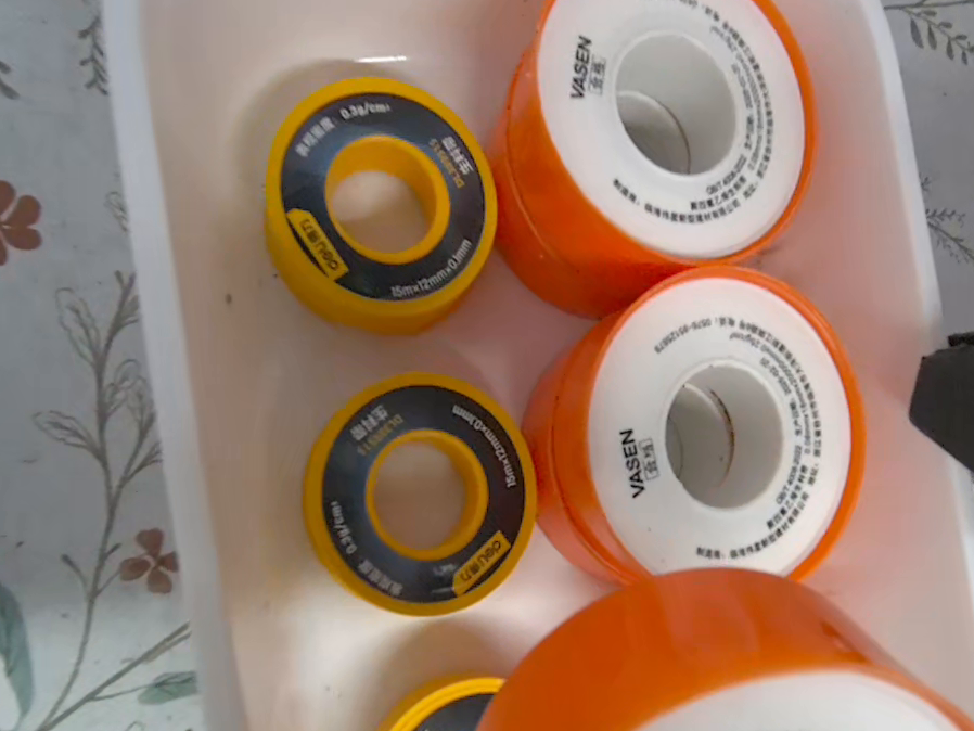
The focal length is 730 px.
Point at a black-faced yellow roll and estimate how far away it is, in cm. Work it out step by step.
Location: (367, 124)
Endpoints: (266, 206), (496, 206)
Span in the image = 496 - 266 = 230 px
Actual span: about 5.3 cm
Depth = focal length * actual span / span in the image = 730 * 5.3 / 230 = 16.8 cm
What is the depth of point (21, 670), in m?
0.160
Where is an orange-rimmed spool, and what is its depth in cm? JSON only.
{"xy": [706, 702], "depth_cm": 7.2}
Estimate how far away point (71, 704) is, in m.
0.163
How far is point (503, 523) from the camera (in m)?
0.180
